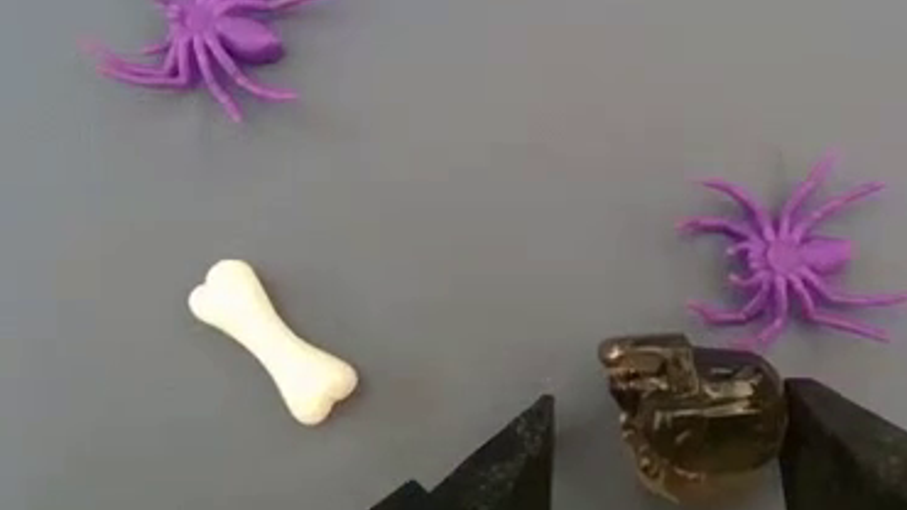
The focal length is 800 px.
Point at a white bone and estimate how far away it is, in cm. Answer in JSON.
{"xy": [312, 376], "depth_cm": 10.3}
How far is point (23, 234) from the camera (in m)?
0.108
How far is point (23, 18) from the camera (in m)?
0.115
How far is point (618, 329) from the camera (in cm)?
11.0
